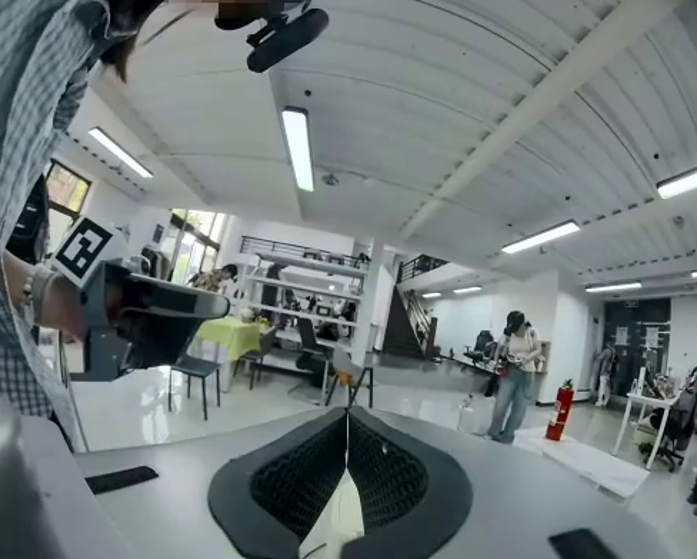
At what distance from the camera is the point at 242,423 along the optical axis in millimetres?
1491

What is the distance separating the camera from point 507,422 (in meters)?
1.740

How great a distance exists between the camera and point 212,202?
12.541ft

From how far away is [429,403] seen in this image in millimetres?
2848

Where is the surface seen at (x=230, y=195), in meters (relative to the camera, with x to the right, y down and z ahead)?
(-2.181, -1.618, 3.678)

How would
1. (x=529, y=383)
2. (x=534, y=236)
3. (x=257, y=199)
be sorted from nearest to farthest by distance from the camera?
(x=529, y=383) → (x=534, y=236) → (x=257, y=199)

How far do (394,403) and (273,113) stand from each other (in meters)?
3.756

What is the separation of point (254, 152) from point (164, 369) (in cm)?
295.9

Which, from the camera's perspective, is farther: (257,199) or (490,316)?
(490,316)

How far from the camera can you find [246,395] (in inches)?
81.69

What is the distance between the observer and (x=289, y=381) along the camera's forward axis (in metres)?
2.851

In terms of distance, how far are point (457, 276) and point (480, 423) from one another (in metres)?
3.706

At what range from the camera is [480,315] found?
16.907 ft

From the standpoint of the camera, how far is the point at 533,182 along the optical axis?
6.208 ft

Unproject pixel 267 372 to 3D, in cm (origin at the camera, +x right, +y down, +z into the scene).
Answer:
(-125.5, 141.5, 301.4)

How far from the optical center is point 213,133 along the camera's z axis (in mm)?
2134

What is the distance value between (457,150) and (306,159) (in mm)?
1513

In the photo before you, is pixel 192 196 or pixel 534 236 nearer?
pixel 534 236

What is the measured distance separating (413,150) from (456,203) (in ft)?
3.456

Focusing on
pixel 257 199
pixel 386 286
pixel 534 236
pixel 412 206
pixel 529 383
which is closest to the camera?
pixel 529 383

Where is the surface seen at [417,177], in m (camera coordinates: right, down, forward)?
(0.843, -1.261, 2.517)

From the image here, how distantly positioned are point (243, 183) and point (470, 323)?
6.177 m
